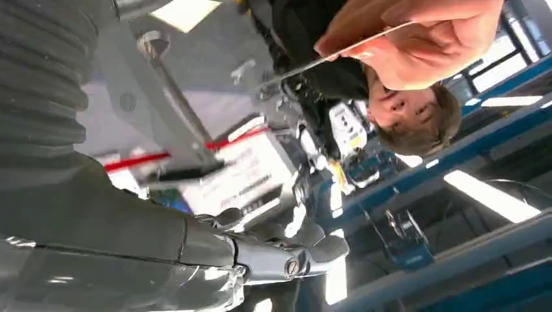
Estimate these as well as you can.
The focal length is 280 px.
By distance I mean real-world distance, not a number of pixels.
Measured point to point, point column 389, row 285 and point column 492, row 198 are 1.22 metres apart.
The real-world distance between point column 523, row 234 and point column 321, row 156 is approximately 1.48 metres.
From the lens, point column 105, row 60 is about 1.33 metres away.
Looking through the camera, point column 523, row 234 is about 1.91 metres away.
